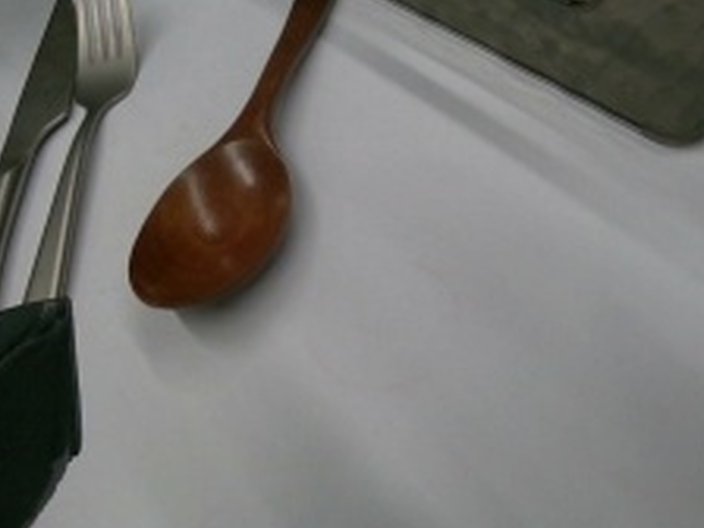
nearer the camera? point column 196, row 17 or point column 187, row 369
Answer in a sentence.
I'd say point column 187, row 369.
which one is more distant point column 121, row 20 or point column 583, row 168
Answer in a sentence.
It's point column 121, row 20.
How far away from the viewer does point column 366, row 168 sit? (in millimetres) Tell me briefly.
Estimated at 207 mm.
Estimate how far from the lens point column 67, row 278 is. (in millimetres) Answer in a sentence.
Point column 67, row 278 sits about 200 mm away.
